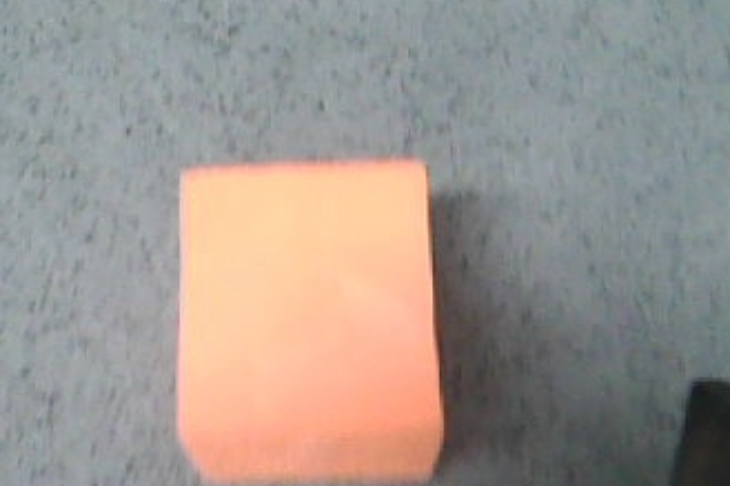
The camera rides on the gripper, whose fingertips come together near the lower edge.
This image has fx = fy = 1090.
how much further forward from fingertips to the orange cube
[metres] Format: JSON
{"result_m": 0.115}
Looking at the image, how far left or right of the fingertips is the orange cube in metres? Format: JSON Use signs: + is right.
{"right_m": -0.005}
